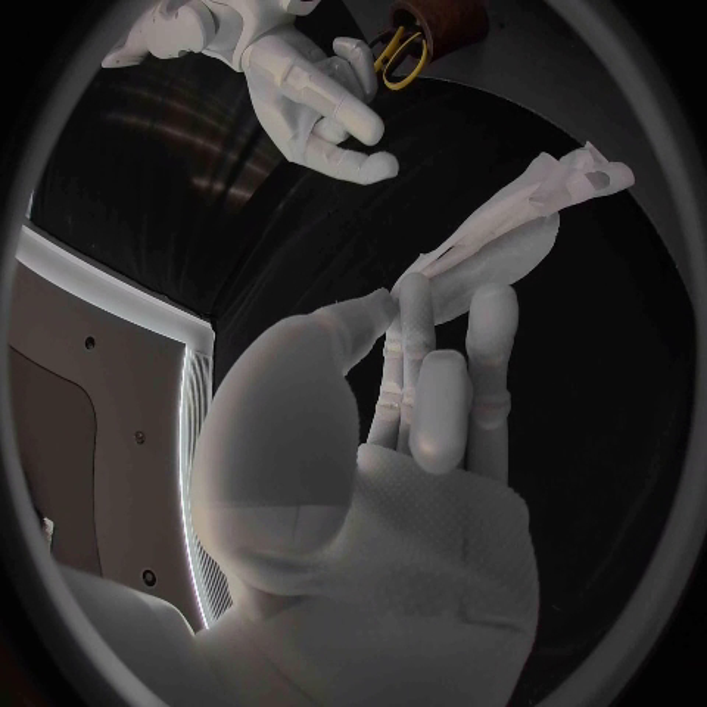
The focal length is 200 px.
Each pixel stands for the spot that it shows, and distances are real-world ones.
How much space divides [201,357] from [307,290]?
0.873 metres

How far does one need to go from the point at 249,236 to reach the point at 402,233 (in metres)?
0.935

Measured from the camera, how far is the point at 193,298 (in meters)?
1.070

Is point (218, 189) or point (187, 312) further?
point (187, 312)

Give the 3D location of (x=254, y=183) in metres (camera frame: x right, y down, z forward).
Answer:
(-0.542, -0.721, 0.834)

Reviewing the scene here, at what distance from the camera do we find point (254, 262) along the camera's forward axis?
3.423 ft

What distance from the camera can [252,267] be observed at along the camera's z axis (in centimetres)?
104.8

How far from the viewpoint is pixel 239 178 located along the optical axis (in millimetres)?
782

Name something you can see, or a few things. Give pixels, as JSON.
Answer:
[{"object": "brown holder", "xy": [436, 19]}, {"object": "scissors", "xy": [395, 56]}]

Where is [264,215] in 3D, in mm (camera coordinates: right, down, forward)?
(-530, -636, 980)

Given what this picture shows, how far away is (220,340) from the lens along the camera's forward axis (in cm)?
113.8

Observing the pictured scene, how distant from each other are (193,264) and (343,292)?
1030 mm

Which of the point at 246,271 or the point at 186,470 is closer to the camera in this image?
the point at 186,470

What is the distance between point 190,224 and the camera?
79.6cm

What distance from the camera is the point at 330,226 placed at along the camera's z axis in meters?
0.750

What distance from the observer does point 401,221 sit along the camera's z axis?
0.578 meters

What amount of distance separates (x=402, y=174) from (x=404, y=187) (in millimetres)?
58
